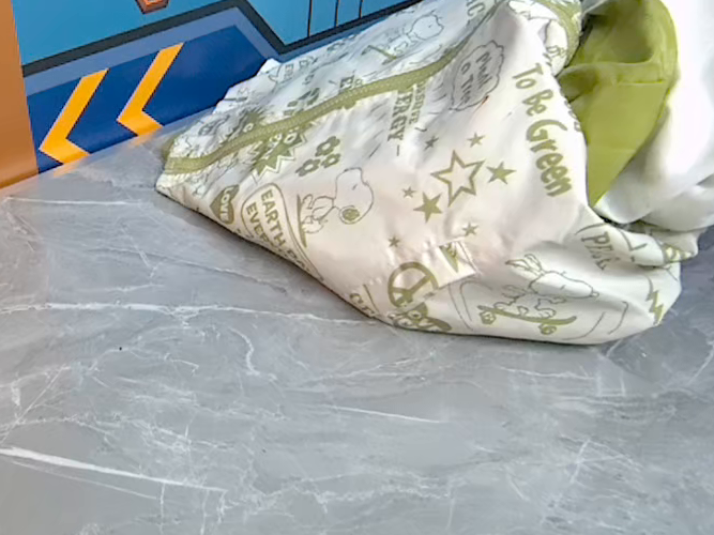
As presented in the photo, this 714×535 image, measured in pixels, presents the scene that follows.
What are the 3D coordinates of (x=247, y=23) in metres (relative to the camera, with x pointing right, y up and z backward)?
(-0.110, 0.224, -0.718)

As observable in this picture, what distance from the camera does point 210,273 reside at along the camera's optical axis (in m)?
0.499

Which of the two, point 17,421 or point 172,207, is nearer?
point 17,421

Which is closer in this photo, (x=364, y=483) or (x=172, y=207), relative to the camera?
(x=364, y=483)

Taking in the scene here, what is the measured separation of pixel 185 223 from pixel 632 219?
27.9 cm

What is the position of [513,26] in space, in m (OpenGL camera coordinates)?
(0.078, 0.125, -0.460)

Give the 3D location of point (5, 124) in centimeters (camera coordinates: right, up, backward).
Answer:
(-29.4, 11.7, -56.2)

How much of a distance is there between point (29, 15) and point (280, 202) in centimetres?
26.6

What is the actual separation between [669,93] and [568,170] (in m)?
0.089

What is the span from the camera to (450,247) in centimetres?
43.1

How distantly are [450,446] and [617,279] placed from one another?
0.414 ft

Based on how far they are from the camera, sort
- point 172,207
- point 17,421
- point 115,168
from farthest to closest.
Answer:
1. point 115,168
2. point 172,207
3. point 17,421

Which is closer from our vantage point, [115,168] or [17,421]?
[17,421]

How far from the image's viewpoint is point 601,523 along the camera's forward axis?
398mm

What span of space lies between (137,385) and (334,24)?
0.514 m

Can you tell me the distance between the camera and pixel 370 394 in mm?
437

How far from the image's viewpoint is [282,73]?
0.610 m

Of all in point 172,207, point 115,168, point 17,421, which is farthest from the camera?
point 115,168

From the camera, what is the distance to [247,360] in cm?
44.1

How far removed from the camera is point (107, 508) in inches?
13.63

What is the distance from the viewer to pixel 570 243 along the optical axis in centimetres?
44.3

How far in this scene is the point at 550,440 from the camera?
434 mm

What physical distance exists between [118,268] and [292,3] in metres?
0.373
